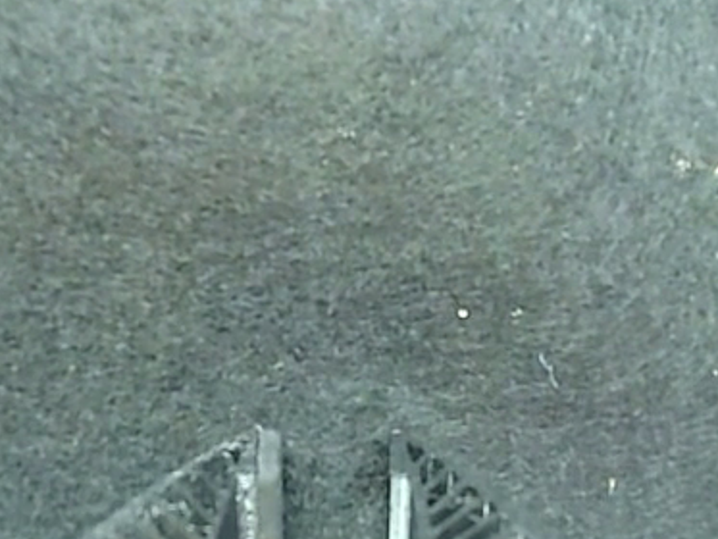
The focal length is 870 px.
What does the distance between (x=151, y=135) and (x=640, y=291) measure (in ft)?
0.23

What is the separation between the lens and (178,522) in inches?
4.15

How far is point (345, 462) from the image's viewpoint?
0.412 ft

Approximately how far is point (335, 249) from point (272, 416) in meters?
0.03

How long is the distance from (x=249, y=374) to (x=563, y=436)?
0.152 feet

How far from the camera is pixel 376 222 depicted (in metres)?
0.12

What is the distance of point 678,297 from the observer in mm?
124

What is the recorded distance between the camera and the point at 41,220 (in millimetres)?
115

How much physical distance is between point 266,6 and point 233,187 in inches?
0.92

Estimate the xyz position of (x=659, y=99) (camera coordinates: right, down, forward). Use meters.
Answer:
(0.041, -0.023, 0.120)

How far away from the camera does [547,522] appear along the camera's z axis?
5.05 inches

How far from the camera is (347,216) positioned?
4.68 inches

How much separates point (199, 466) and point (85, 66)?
5.5cm

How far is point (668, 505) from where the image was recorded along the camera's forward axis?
127mm

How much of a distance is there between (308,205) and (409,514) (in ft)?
0.14

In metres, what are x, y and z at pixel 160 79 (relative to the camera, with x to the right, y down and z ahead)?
(-0.026, -0.024, 0.114)

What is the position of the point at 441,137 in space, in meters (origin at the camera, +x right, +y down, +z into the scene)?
(0.011, -0.018, 0.118)

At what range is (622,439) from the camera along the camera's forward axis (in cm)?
12.5
